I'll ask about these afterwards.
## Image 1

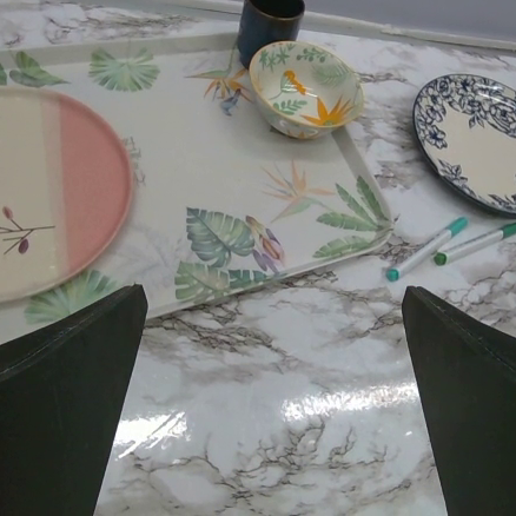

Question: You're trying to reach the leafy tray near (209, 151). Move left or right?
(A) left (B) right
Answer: A

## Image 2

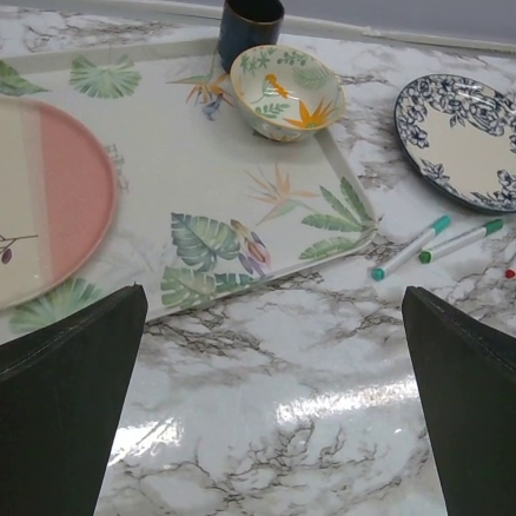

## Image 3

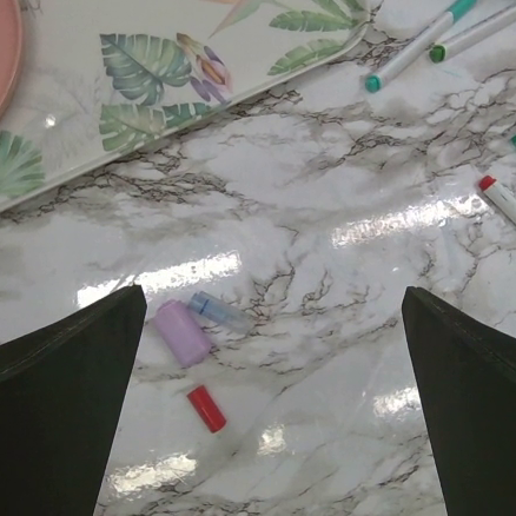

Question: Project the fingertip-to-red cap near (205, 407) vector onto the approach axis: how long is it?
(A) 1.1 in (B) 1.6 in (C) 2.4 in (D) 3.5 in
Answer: A

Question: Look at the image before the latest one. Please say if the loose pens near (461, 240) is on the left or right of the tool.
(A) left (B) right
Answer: B

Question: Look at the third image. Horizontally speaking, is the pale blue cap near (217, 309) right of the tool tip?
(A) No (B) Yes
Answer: A

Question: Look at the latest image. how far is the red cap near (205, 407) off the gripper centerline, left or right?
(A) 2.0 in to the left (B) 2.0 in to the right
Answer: A

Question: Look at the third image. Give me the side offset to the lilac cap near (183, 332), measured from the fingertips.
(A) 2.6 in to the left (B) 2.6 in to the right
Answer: A

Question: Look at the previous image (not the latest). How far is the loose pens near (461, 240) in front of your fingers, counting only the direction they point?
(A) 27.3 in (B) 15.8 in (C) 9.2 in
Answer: C

